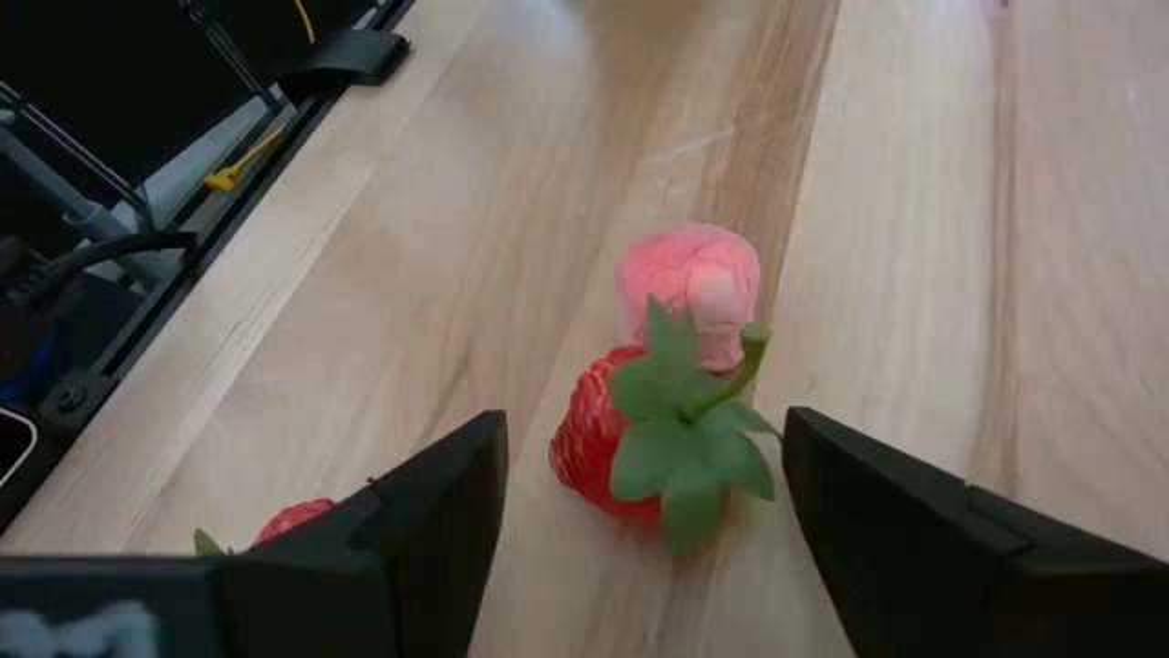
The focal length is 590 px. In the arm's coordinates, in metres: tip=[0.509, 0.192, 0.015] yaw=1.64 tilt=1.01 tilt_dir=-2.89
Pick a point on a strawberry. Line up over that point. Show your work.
Strawberry: at (631, 439)
Going straight down, the gripper lands at: (643, 432)
Error right in the picture ≈ 0.000 m
Error up in the picture ≈ -0.008 m
Picture right, in the arm's axes = (cos(yaw), sin(yaw)) = (cos(1.64), sin(1.64)) = (-0.069, 0.998)
Picture up, in the arm's axes = (-sin(yaw), cos(yaw)) = (-0.998, -0.069)
Move = error right · picture right + error up · picture up = 0.000 · (-0.069, 0.998) + (-0.008) · (-0.998, -0.069) = (0.008, 0.001) m
Target = tip + move = (0.509, 0.192) + (0.008, 0.001) = (0.517, 0.193) m
Distance to move = √(0.008² + 0.001²) = 0.008 m
Already lined up (within 0.02 m)? 0.008 < 0.02, so yes
